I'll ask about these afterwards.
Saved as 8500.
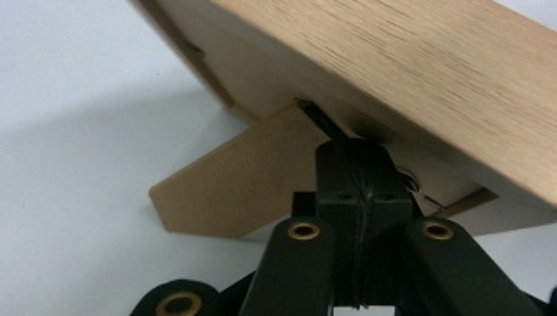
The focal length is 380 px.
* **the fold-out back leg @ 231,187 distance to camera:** 136 mm
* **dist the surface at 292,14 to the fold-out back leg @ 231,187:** 80 mm
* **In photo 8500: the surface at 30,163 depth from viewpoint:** 177 mm
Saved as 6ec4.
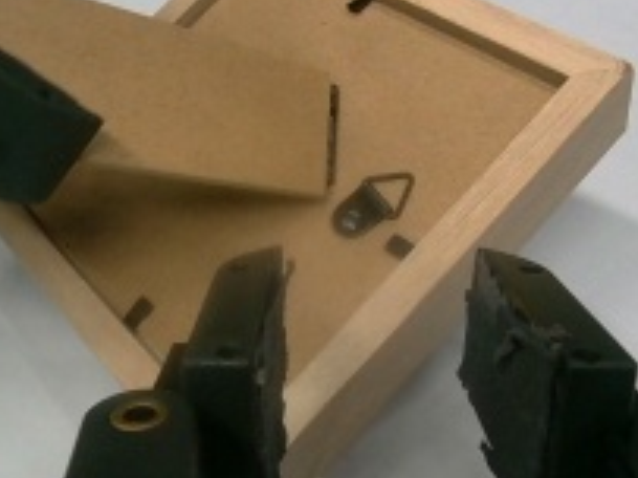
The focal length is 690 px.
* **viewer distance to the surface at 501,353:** 85 mm
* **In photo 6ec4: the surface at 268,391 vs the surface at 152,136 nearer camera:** the surface at 268,391
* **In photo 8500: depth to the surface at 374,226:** 70 mm
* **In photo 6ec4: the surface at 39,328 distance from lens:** 187 mm
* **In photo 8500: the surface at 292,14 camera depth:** 67 mm
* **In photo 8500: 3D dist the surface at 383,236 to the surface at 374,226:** 3 mm
